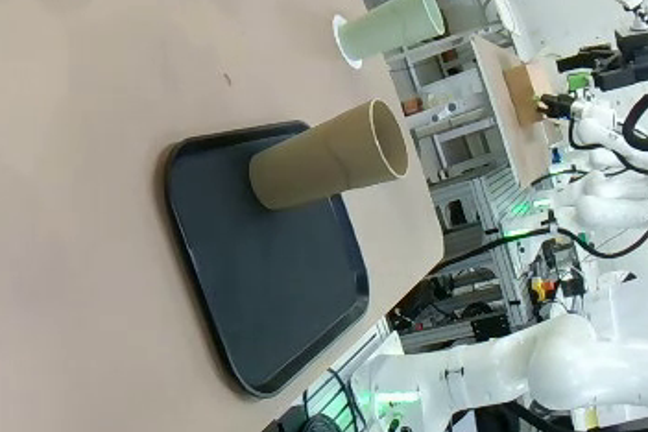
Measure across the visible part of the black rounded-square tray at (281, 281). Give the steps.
True span ≈ 26.4 cm
Edge pixels: (228, 133), (310, 358)
Span in pixels = √((310 - 228)² + (358 - 133)²) = 239 px
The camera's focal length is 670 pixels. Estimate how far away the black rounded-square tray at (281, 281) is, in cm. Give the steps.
Depth = focal length × true span / span in pixels = 670 × 26.4 / 239 = 74.0 cm
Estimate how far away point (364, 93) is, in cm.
107.6
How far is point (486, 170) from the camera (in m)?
2.631
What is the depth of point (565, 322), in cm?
100.5
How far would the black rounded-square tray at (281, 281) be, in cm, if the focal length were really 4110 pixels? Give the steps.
Depth = focal length × true span / span in pixels = 4110 × 26.4 / 239 = 454.0 cm
